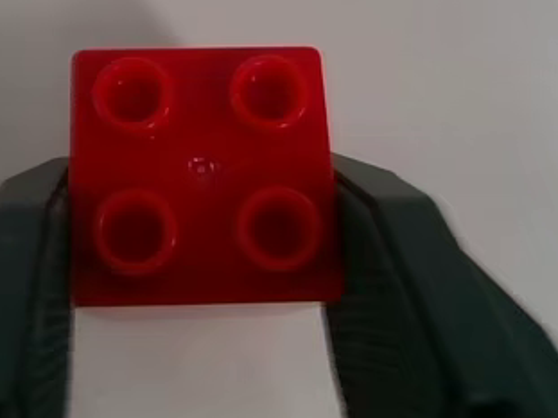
Q: Distance of point (x=74, y=302) from camera < 100 millimeters? Return JSON.
A: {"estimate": true}
Q: From the camera, how far is point (x=359, y=408) (mm)? No need to be exact. Return JSON.
A: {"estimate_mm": 82}
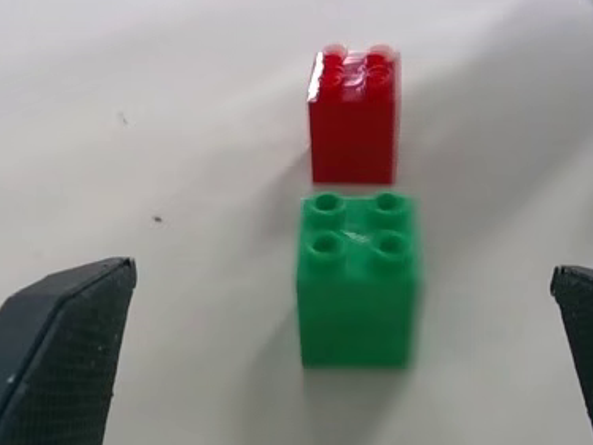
Q: Distance of point (x=353, y=308) from camera < 300 millimeters? Return JSON.
A: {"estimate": true}
Q: From the camera, how far is point (x=366, y=257) (mm)? No need to be exact. Return JSON.
A: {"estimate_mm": 161}
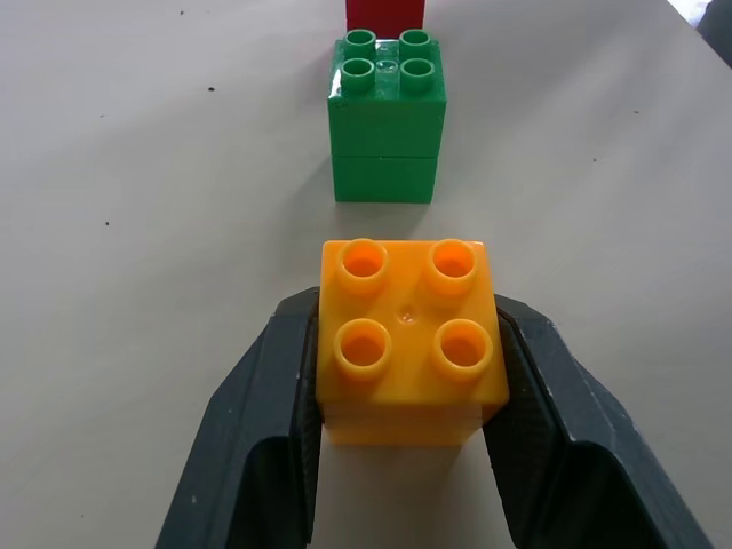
Q: Distance of point (x=654, y=175) from camera < 300 millimeters? Return JSON.
A: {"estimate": true}
Q: From the camera, how far is point (x=452, y=423) (mm)? No need to be exact. Return JSON.
A: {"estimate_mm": 83}
